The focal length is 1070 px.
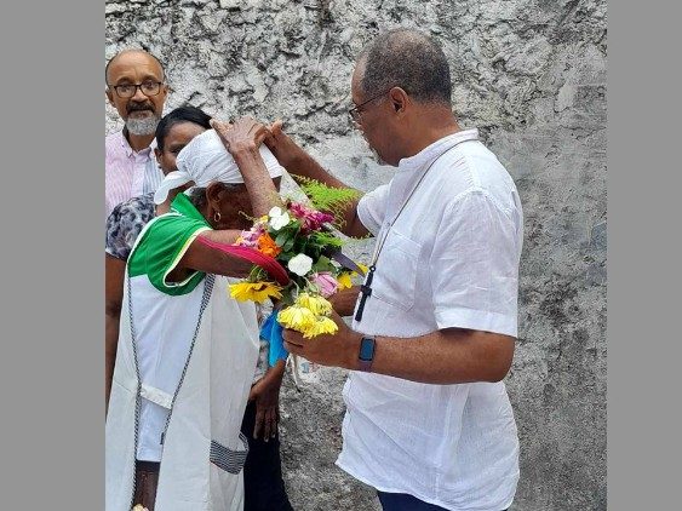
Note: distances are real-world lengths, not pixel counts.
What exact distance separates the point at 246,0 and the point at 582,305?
1900 mm

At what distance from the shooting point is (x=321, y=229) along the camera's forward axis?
10.1ft

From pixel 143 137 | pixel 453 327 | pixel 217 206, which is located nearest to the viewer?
pixel 453 327

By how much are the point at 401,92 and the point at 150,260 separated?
1.03 meters

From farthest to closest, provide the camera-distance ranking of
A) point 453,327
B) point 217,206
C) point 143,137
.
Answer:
1. point 143,137
2. point 217,206
3. point 453,327

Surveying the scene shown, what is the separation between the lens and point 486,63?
4.42 metres

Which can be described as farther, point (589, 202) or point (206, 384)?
point (589, 202)

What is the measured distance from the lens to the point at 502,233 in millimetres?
2791

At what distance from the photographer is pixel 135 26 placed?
448 cm

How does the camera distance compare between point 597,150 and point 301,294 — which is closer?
point 301,294

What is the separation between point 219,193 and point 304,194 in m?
0.31

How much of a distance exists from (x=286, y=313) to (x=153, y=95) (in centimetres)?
183

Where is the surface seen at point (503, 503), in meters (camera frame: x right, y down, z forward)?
(0.46, 0.71, 3.04)

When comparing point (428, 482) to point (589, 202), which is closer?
point (428, 482)

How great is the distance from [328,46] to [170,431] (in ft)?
6.01

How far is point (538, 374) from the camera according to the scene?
4496 mm

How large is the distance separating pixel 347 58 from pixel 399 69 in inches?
63.4

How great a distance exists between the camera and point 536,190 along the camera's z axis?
4.43 meters

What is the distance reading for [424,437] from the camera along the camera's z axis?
9.88ft

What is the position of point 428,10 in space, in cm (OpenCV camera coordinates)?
(36, -102, 443)

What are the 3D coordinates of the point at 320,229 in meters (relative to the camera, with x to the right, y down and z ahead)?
(-0.06, -0.07, 3.06)

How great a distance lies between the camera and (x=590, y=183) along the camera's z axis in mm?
4377

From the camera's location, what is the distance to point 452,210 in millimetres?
2803
